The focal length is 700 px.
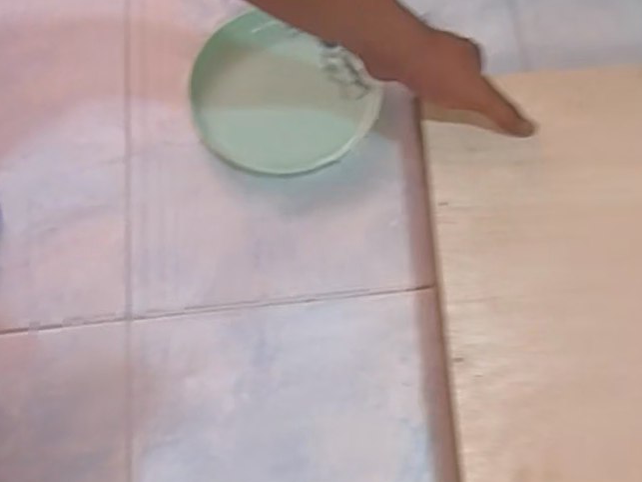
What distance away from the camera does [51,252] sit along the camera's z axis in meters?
0.636

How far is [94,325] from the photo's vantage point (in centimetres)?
60.9

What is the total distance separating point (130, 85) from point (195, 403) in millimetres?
319

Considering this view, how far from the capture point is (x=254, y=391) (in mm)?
580

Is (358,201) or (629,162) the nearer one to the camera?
(629,162)

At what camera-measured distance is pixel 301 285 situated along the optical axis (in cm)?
61.1

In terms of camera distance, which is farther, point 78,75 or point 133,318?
point 78,75

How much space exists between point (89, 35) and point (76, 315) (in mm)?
296

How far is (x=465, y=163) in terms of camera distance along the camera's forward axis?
1.877 ft

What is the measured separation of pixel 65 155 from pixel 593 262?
0.484m

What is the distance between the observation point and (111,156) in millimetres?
666

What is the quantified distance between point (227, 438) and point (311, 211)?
0.687 ft

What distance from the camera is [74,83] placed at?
2.287ft

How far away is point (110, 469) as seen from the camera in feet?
1.857

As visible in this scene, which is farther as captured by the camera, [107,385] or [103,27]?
[103,27]

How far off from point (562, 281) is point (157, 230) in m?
0.353

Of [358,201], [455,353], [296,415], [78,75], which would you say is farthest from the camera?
[78,75]

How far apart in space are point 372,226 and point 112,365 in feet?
0.842

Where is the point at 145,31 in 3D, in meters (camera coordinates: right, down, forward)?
(-0.179, -0.213, 0.712)

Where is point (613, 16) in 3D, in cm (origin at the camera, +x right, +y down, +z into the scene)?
(28.9, -22.1, 68.4)

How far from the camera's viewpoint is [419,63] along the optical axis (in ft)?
1.736

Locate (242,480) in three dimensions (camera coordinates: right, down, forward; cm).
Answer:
(-6.3, 19.0, 55.4)

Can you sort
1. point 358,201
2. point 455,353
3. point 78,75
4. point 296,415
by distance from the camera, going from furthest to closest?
point 78,75 → point 358,201 → point 296,415 → point 455,353
